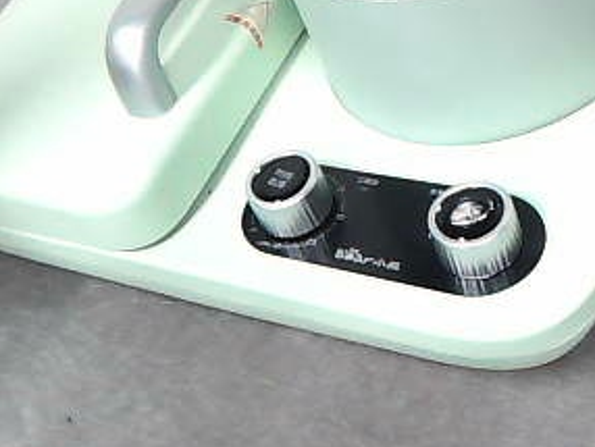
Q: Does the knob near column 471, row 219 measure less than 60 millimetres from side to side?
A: Yes.
